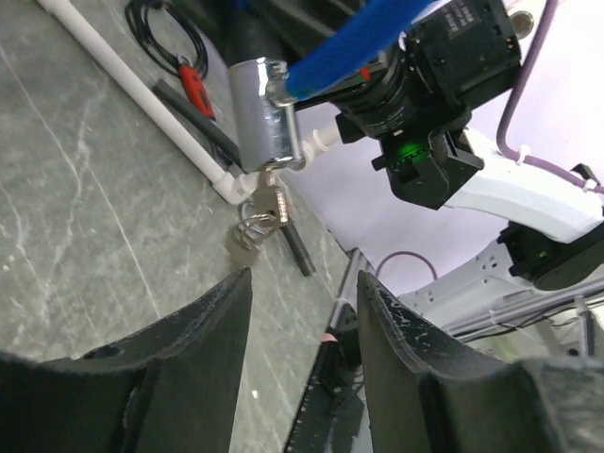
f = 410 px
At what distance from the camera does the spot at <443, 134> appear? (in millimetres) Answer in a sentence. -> The spot at <443, 134> is at a depth of 301mm.
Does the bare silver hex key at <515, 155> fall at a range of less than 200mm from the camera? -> I can't answer that: there isn't a bare silver hex key in the photo.
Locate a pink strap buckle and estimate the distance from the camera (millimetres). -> I can't spot any pink strap buckle.
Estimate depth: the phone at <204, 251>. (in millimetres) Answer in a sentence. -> I can't spot any phone.
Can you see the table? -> Yes.
